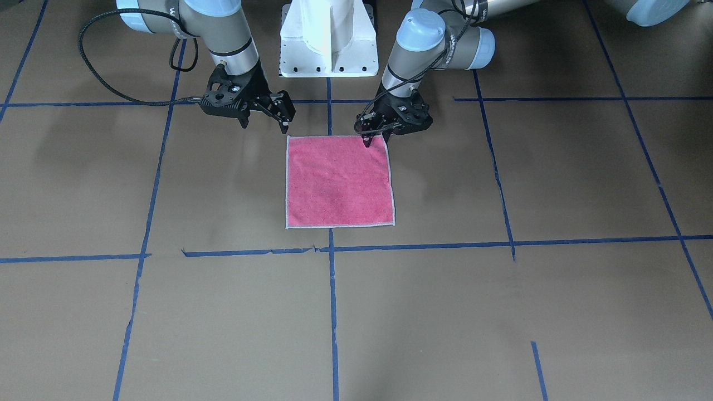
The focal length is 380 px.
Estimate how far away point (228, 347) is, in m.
0.75
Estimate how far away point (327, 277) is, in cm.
81.2
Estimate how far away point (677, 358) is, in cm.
77.6
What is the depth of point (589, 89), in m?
1.06
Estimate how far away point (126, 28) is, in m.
1.07
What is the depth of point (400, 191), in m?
0.90
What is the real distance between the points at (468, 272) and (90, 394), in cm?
76.3
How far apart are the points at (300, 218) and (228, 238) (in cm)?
16.1
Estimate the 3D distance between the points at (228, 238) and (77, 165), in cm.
40.5
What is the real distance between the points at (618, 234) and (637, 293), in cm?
13.3
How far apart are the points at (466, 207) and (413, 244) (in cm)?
15.7
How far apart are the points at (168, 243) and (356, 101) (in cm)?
56.3
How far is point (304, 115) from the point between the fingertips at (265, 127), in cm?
17.2
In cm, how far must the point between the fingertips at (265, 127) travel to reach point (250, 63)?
19.1
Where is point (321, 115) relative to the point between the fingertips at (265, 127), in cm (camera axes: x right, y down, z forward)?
10.6, -6.2, 15.0
